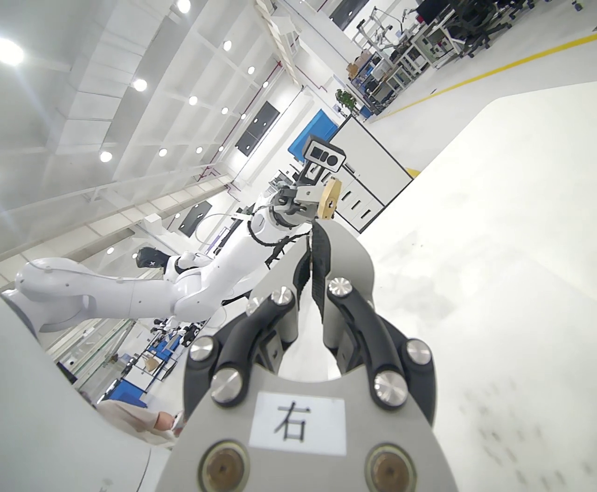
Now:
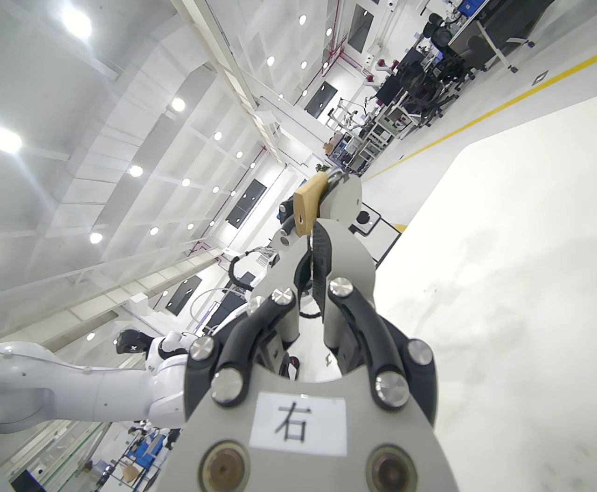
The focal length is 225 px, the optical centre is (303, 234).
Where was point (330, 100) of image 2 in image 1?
[362, 8]
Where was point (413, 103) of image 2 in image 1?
[458, 25]
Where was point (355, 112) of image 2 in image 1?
[390, 28]
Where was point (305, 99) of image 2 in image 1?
[332, 3]
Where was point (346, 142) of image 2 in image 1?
[374, 65]
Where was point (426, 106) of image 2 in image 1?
[472, 32]
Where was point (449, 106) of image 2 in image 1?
[498, 37]
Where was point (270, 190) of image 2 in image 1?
[283, 116]
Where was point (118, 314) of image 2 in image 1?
[134, 231]
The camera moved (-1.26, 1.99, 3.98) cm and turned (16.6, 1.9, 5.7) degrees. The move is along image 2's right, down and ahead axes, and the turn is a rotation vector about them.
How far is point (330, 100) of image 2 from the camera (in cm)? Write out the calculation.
Same point in image 1: (362, 8)
Lens distortion: too large to triangulate
Estimated depth ≈ 632.9 cm
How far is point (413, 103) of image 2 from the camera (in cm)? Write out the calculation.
Same point in image 1: (458, 25)
Lens distortion: too large to triangulate
Estimated depth ≈ 421.7 cm
